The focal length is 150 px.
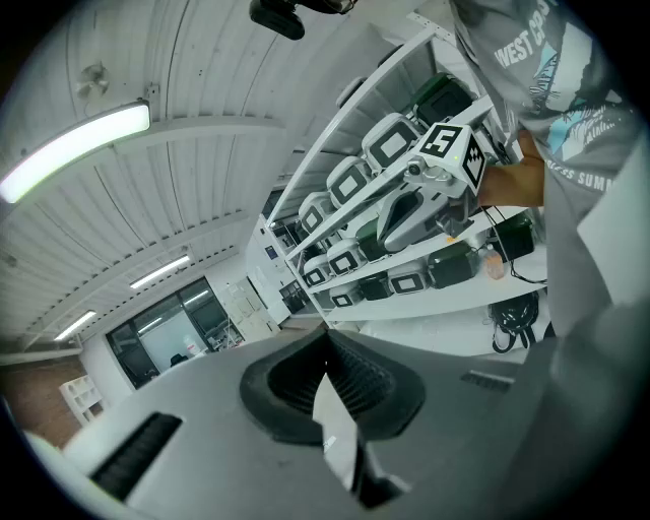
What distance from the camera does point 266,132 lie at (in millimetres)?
1338

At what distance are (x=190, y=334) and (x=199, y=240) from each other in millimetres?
2590

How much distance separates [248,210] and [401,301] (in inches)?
117.90

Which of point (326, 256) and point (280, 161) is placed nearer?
point (326, 256)

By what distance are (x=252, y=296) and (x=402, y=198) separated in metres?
4.253

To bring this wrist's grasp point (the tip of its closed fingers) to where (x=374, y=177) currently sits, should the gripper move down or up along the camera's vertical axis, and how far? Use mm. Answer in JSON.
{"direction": "up", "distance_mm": 508}

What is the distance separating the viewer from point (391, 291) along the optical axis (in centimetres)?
122.6

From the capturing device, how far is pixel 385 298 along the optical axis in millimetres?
1253

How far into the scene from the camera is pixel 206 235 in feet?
7.735

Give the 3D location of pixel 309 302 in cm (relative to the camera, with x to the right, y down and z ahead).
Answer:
(-40.7, 134.1, 428.6)

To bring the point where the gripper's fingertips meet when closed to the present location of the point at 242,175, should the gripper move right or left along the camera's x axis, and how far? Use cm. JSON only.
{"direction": "left", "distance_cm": 123.1}

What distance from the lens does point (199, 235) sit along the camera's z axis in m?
2.222

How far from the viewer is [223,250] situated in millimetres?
4007

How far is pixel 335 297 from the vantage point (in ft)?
5.177

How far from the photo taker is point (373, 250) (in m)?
0.996

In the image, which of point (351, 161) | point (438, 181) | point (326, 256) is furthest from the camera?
point (326, 256)

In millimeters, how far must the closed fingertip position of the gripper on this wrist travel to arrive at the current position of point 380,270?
902

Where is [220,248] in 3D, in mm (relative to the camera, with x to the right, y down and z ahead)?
(-2831, -206, 3767)

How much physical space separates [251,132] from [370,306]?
2.066 meters

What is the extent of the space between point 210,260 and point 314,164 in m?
4.172

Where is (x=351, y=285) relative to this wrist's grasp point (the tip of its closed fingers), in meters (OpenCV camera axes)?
(0.275, 0.246, 1.374)

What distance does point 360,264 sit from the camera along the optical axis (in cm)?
111.9

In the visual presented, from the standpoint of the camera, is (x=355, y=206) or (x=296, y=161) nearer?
(x=355, y=206)

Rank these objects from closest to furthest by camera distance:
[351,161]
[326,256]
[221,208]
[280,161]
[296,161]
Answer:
[351,161], [326,256], [280,161], [221,208], [296,161]

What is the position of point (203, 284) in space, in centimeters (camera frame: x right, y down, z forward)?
(-342.6, 83.6, 368.7)

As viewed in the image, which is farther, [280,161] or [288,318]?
[288,318]

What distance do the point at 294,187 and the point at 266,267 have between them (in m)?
3.956
